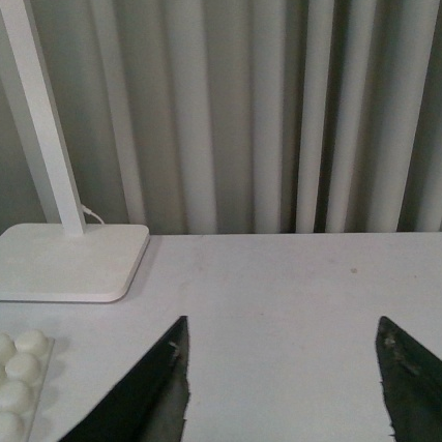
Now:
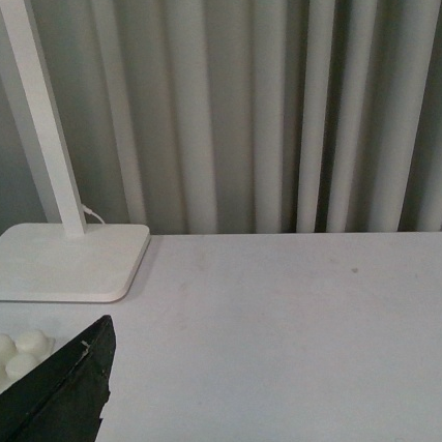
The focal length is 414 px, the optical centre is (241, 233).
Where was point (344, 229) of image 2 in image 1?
[343, 229]
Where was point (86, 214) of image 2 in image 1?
[85, 215]
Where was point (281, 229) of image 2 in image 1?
[280, 229]
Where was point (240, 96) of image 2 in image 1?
[239, 97]
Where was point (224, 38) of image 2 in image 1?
[223, 39]
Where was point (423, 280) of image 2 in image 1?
[422, 280]
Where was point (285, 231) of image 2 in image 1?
[284, 231]
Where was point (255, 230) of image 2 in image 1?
[254, 230]
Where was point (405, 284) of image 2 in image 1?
[404, 284]
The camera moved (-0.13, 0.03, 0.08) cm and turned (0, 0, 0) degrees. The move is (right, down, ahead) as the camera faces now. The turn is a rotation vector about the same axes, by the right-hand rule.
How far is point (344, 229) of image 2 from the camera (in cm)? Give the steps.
Match in image 1: (343, 229)
Lens distortion: small
With the camera's turn undone = (343, 229) rotated by (0, 0, 0) degrees = (343, 229)
Shift in x = 343 − 344 = -1 px, too small to triangulate
Estimated depth ≈ 61.1 cm
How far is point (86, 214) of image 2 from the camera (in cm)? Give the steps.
Match in image 1: (85, 215)
Lens distortion: small
With the camera's turn undone = (85, 215) rotated by (0, 0, 0) degrees = (85, 215)
Shift in x = 85 − 86 = -1 px, too small to triangulate
Estimated depth ≈ 62.7 cm
